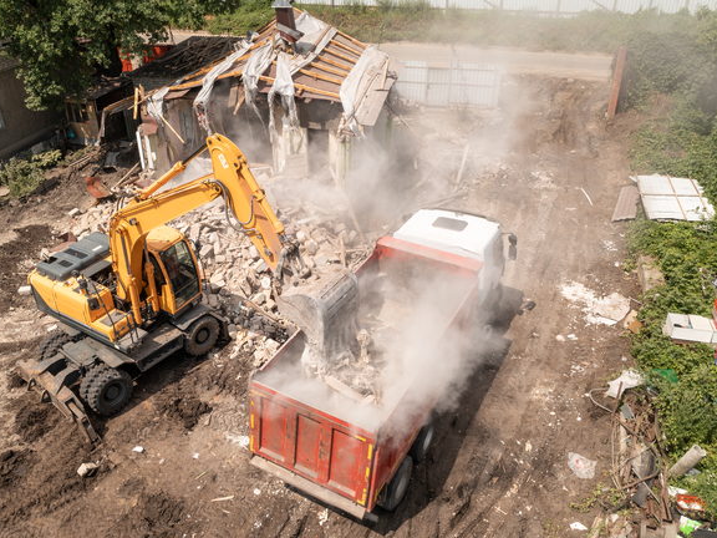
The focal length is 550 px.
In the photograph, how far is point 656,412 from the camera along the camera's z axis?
9.68 meters

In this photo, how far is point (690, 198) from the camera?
618 inches

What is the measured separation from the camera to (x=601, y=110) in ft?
71.7

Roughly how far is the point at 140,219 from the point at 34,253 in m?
8.14

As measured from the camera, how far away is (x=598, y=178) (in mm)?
18194

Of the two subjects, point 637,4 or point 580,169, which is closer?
point 580,169

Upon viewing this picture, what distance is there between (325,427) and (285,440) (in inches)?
31.8

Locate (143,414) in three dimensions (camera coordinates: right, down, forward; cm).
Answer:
(-392, 265, 983)

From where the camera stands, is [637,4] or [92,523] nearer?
[92,523]

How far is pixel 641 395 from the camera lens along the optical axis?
33.2 ft

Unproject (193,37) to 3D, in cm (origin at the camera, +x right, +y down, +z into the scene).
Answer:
(-706, -989, 2320)

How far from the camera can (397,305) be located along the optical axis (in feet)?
35.4

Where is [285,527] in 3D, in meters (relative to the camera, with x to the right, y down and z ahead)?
(-1.06, 3.76, 7.97)

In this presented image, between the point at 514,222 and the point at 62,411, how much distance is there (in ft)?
40.5

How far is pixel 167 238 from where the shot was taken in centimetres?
1010

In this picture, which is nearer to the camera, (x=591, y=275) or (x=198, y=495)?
(x=198, y=495)

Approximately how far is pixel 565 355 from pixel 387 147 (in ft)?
31.0

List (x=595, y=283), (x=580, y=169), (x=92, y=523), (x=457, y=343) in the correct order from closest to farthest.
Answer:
(x=92, y=523), (x=457, y=343), (x=595, y=283), (x=580, y=169)

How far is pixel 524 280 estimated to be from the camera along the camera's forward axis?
13.7m

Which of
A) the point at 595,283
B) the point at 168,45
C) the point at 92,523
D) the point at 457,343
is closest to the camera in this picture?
the point at 92,523

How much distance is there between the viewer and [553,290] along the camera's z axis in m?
13.4

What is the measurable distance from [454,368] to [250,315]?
4486 mm

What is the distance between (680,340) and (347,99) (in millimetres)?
9777
